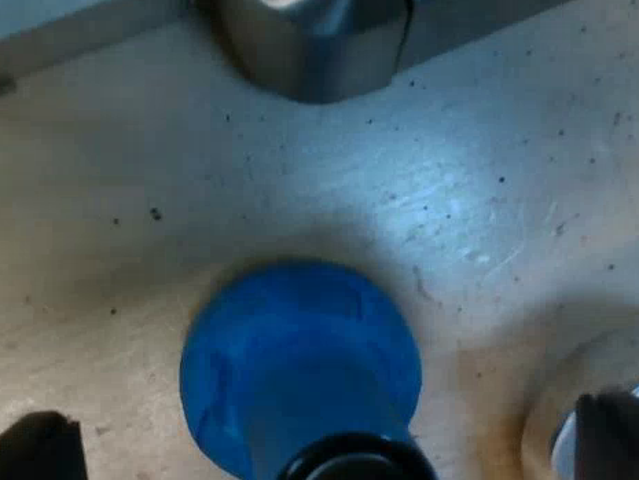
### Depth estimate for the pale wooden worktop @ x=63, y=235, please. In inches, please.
7 in.

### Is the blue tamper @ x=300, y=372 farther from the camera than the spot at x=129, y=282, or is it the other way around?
The spot at x=129, y=282.

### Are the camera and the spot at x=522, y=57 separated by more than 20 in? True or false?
False.

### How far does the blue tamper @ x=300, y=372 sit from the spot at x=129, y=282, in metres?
0.05 m.

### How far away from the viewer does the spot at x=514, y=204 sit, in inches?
7 in.

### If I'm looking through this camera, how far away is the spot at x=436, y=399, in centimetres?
19 cm.

